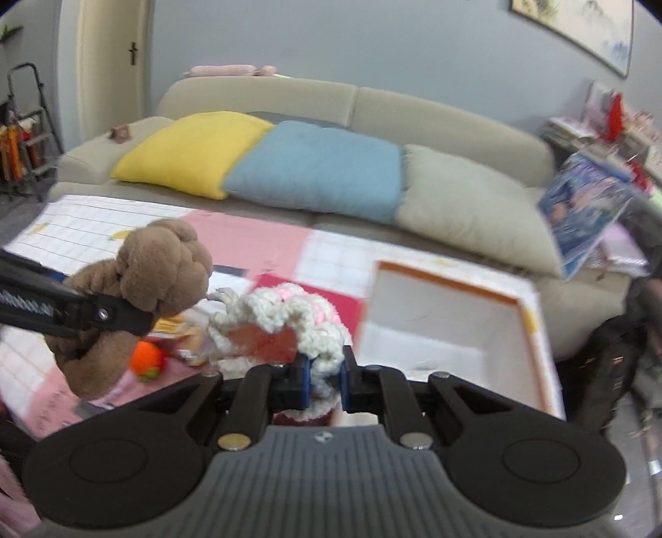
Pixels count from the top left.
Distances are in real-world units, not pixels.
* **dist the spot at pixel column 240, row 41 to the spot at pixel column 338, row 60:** 20.6 in
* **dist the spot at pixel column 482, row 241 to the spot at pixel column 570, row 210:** 14.9 in
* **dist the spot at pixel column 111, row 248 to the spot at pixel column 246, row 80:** 43.5 in
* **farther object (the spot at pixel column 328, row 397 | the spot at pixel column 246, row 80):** the spot at pixel column 246, row 80
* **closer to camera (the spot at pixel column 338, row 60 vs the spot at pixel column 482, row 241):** the spot at pixel column 482, row 241
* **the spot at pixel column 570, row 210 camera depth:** 26.5 in
